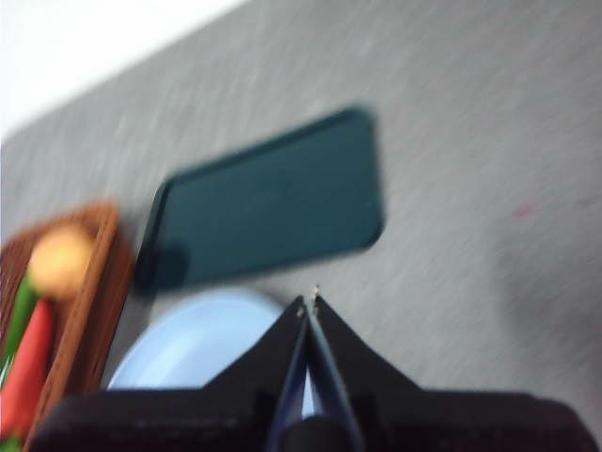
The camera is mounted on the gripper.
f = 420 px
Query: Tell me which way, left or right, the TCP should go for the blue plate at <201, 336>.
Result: left
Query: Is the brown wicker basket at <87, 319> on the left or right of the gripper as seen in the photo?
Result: left
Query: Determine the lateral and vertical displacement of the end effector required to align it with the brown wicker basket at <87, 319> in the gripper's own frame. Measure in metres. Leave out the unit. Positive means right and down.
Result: [-0.190, 0.136]
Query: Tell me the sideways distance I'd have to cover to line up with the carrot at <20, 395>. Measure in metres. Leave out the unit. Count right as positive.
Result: -0.259
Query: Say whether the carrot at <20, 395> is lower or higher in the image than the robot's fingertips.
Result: lower
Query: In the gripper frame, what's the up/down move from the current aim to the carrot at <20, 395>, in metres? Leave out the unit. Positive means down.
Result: 0.208
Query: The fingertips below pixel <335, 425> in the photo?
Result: no
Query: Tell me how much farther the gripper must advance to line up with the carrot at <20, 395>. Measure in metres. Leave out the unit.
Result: 0.196
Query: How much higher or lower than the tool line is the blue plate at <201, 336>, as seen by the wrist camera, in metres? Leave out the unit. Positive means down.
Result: 0.143
